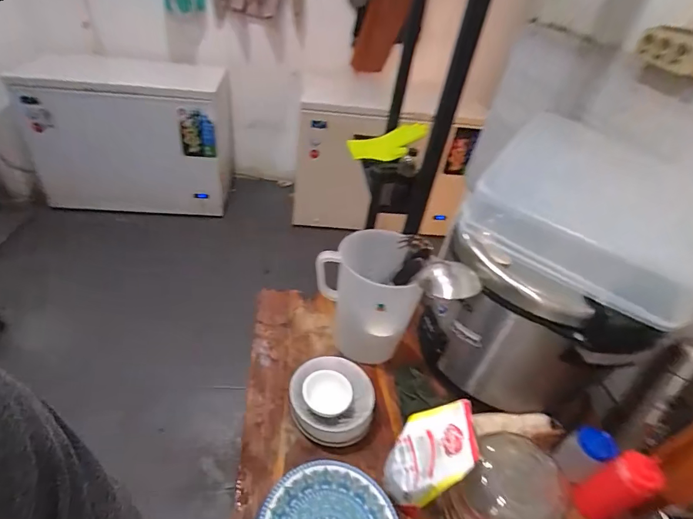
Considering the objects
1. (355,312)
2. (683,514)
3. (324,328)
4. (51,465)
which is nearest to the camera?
(51,465)

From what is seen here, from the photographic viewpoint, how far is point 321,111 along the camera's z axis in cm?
203.1

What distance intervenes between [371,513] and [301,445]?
0.564 feet

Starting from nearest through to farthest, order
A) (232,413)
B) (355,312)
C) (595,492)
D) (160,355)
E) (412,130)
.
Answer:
(595,492)
(355,312)
(412,130)
(232,413)
(160,355)

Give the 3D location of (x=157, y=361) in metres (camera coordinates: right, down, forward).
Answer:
(-1.037, 0.561, 2.056)

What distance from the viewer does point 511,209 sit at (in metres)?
0.76

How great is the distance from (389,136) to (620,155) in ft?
2.43

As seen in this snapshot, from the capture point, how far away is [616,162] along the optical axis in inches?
29.23

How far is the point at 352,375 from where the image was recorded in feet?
2.72

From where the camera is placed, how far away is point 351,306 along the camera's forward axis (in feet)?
2.89

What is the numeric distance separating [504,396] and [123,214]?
7.496 feet

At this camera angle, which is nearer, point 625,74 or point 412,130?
point 625,74

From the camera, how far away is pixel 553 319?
2.295 ft

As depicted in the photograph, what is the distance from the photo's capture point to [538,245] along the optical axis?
712mm

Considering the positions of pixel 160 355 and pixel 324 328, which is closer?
pixel 324 328

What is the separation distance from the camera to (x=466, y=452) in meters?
0.62

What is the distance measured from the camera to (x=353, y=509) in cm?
68.0

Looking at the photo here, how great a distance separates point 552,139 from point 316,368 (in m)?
0.62

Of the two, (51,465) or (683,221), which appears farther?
(683,221)

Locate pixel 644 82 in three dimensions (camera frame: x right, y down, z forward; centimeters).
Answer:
(64.2, -38.5, 91.1)

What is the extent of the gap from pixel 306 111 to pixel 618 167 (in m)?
1.67

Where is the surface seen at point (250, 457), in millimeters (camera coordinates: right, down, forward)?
(-180, 368, 712)

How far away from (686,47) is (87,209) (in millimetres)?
2606
